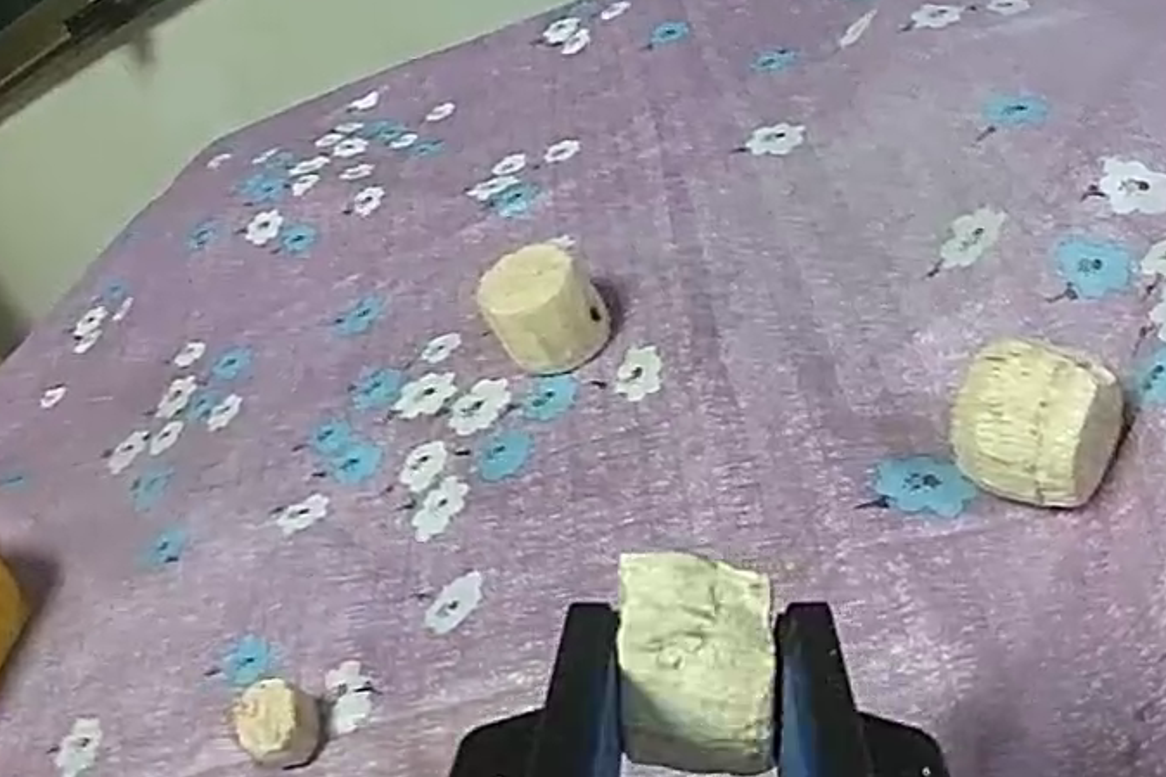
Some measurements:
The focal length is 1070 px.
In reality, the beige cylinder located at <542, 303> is 3.3cm wide.
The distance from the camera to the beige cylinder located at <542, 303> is 31.1cm.
